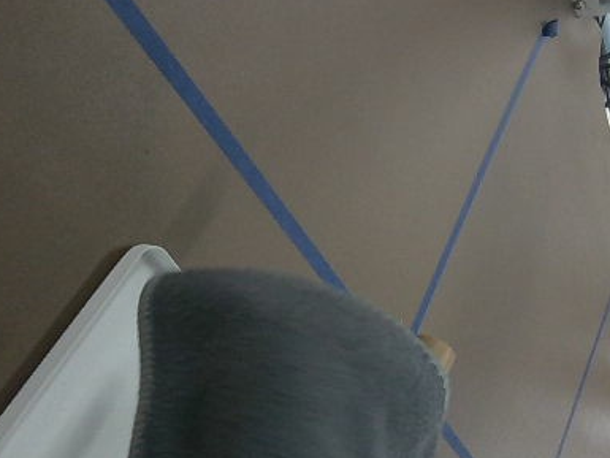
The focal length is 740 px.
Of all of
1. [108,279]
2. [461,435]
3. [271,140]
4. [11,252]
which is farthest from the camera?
[461,435]

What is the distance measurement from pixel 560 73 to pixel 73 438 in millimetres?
547

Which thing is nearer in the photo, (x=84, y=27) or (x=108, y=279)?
(x=84, y=27)

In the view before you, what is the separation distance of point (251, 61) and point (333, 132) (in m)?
0.08

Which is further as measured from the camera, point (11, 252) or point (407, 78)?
point (407, 78)

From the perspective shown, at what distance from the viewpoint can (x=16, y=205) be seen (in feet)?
0.86

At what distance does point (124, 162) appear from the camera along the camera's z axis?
0.30 meters

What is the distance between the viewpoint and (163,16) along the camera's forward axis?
0.31 m

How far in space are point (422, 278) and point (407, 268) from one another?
0.076 feet

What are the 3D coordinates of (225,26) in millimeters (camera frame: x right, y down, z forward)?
(-36, -93, 336)

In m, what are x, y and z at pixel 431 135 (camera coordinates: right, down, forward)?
(0.085, -0.063, 0.502)

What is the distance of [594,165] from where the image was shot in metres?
0.79

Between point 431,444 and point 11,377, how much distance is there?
0.15 m

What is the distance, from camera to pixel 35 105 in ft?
0.86

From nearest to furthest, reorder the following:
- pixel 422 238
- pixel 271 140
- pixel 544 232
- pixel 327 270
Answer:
1. pixel 271 140
2. pixel 327 270
3. pixel 422 238
4. pixel 544 232

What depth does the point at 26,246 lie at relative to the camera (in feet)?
0.88

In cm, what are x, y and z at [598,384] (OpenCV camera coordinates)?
(35.1, 18.6, 90.5)

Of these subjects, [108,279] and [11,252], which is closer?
[11,252]

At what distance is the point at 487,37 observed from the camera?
551mm

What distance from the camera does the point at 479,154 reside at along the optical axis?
0.56m

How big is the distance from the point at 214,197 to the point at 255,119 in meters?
0.05

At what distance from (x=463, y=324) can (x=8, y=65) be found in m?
0.42

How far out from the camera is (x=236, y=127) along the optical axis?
1.148 feet
